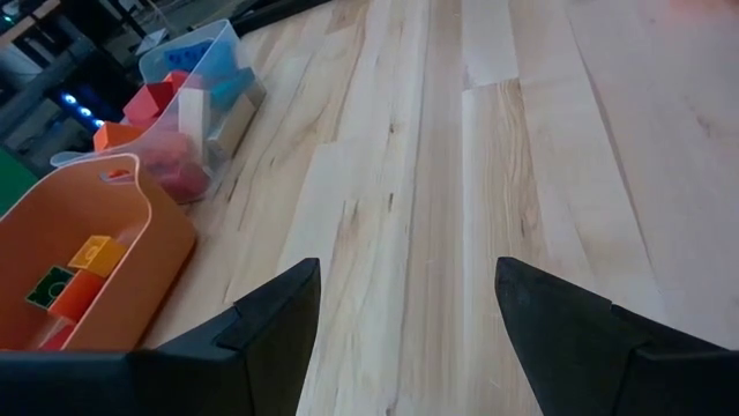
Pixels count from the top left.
on the wrist cam picture how far up or down is the orange block at (73, 302) from where the fingers aim
Answer in centimeters. No need to be exact.
down by 10 cm
The red block at (147, 104) — left of the gripper or not? True or false?
true
In the wrist camera's image, what's the vertical gap between the red block at (147, 104) and the gripper's pointing direction in centimeters? No need to be exact.
up by 3 cm
